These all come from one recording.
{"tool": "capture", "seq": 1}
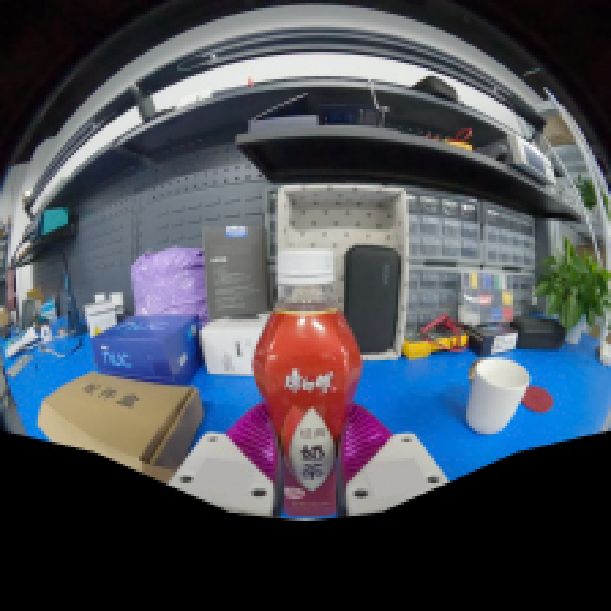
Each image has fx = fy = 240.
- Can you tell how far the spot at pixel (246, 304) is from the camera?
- Approximately 500 mm.
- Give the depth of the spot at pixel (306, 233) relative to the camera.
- Approximately 501 mm.
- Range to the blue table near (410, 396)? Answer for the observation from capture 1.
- Approximately 337 mm.
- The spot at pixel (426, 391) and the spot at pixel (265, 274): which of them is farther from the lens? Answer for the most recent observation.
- The spot at pixel (265, 274).
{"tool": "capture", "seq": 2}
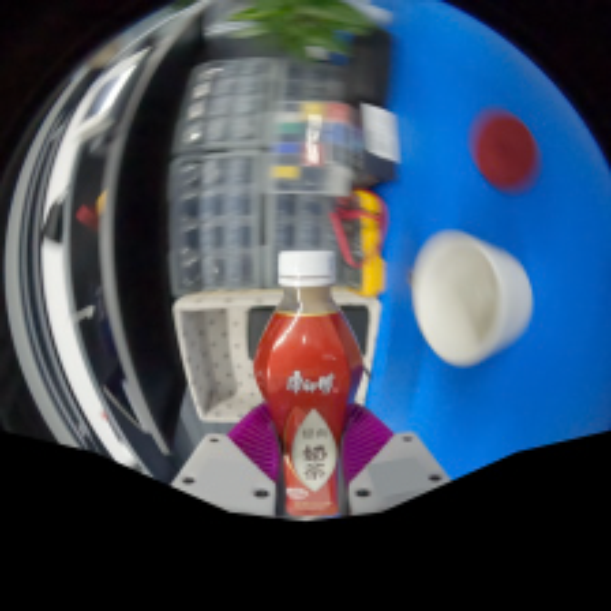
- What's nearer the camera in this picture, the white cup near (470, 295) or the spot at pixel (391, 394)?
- The white cup near (470, 295).
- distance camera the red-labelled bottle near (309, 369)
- Approximately 93 mm.
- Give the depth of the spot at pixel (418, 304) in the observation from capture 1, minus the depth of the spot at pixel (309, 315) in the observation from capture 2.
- 446 mm.
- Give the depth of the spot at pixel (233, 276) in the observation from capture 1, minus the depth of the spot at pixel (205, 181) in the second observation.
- 106 mm.
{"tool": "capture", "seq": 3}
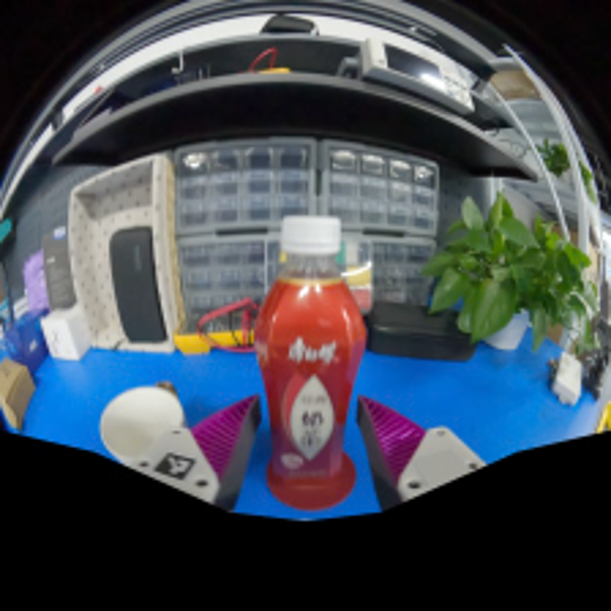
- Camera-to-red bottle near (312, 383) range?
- Approximately 120 mm.
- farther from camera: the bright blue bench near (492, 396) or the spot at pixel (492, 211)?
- The spot at pixel (492, 211).
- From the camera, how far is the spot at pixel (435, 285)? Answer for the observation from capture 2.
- Approximately 179 mm.
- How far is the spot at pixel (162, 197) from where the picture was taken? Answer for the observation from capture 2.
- Approximately 438 mm.
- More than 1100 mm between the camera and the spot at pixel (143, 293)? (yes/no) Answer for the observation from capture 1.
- No.
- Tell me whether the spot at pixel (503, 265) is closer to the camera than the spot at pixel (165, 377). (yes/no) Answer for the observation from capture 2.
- Yes.
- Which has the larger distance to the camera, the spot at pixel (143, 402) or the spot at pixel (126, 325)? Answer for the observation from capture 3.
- The spot at pixel (126, 325).
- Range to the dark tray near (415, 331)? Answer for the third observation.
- Approximately 357 mm.
